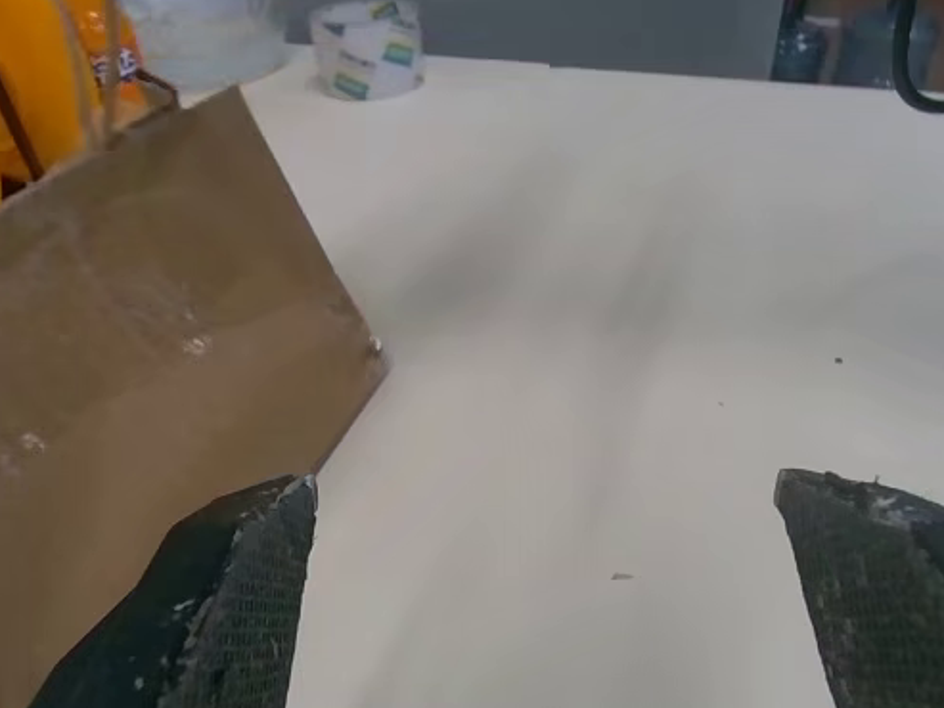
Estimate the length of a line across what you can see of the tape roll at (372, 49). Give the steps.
Physical size ≈ 9.0 cm
Edges: (314, 54), (422, 45)
Size in pixels = sqrt((422 - 314)^2 + (54 - 45)^2) = 108 px
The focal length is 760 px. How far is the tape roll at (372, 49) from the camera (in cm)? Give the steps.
Depth = focal length * physical size / size in pixels = 760 * 9.0 / 108 = 63.3 cm
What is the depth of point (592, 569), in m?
0.249
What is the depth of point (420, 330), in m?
0.358
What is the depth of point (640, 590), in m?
0.241
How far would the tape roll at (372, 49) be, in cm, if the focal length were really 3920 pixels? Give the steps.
Depth = focal length * physical size / size in pixels = 3920 * 9.0 / 108 = 326.7 cm
